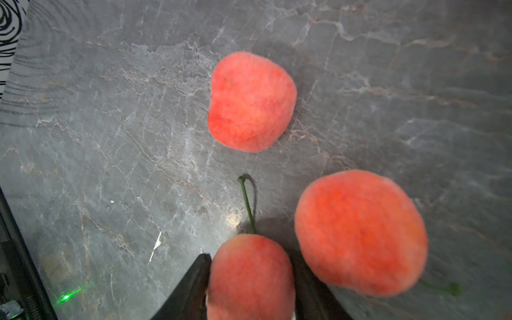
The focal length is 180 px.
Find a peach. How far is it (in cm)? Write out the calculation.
Position in the image: (253, 99)
Opposite edges: (211, 92), (292, 114)
Apparent size = sqrt((292 - 211)^2 + (114 - 92)^2) = 84 px
Real size ≈ 3.6 cm
Distance from the camera = focal length * real size / apparent size = 180 * 3.6 / 84 = 7.7 cm
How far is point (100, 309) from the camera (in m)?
0.161
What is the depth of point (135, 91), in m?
0.148
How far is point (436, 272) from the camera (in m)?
0.076
